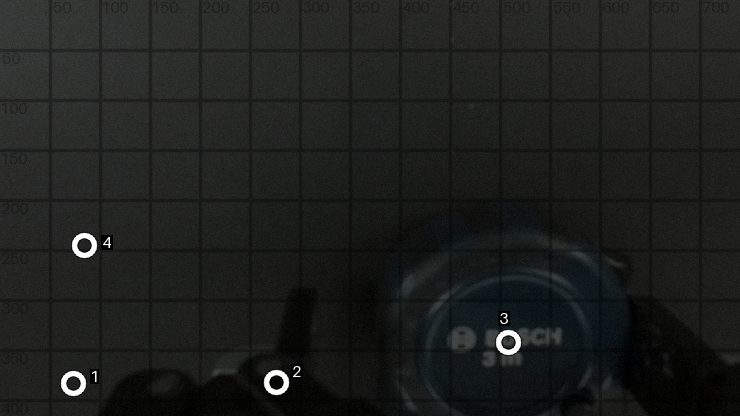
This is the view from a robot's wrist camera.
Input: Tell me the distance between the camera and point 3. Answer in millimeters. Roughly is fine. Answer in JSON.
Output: {"result_mm": 149}
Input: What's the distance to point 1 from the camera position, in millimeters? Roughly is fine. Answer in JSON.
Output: {"result_mm": 185}
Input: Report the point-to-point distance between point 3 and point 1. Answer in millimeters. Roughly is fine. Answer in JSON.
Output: {"result_mm": 130}
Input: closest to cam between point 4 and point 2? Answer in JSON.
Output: {"result": "point 2"}
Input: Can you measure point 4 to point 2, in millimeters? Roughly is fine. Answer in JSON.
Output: {"result_mm": 94}
